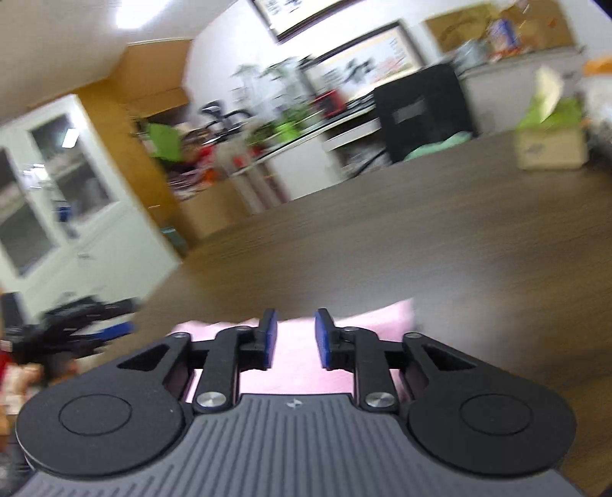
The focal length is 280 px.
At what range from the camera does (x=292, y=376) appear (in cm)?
20.7

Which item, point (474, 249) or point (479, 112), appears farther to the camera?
point (479, 112)

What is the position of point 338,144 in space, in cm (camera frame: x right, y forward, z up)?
(21.4, 142.8, 57.2)

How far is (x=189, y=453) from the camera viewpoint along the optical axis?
0.132ft

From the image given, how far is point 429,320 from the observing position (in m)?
0.19

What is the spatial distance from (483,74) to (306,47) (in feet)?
3.89

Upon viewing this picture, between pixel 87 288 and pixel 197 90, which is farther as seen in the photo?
pixel 197 90

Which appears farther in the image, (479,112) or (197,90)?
(197,90)

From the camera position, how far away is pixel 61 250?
940 millimetres

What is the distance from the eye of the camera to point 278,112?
180.1 cm

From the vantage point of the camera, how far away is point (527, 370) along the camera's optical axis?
0.12 metres

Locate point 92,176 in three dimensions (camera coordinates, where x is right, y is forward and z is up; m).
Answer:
(-1.045, 1.139, 0.385)

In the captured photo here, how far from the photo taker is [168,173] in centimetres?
209.0

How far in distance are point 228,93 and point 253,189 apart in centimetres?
93.6

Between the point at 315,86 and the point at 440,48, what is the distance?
85.7 centimetres

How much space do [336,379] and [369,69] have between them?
189.2 centimetres

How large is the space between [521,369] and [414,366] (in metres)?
0.11

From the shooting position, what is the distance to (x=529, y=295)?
0.15m

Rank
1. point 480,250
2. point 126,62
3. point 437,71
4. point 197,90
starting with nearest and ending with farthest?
point 480,250 < point 437,71 < point 126,62 < point 197,90

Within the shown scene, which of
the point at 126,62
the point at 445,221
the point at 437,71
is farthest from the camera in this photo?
the point at 126,62

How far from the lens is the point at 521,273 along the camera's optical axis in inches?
6.69

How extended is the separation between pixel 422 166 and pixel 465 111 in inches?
20.66

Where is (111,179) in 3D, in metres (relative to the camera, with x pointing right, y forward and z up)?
(-0.928, 1.173, 0.364)
